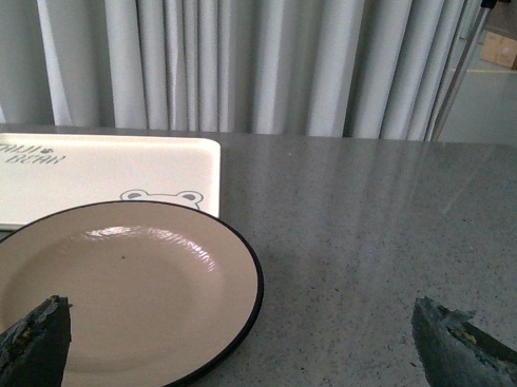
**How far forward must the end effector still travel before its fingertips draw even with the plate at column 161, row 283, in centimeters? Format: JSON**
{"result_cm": 19.0}

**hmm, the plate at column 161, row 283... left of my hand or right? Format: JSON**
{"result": "left"}

